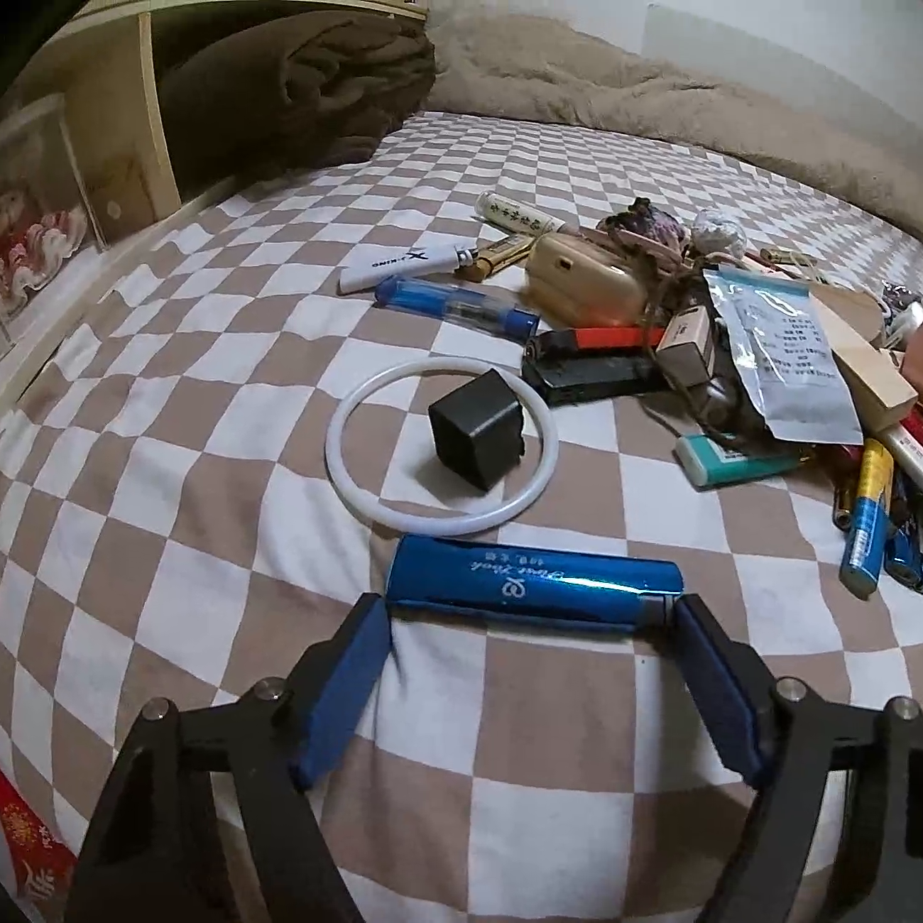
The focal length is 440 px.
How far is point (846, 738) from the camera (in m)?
0.052
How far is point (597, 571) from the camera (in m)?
0.112
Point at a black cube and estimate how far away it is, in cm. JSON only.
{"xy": [478, 421], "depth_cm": 12.8}
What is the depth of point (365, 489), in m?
0.132
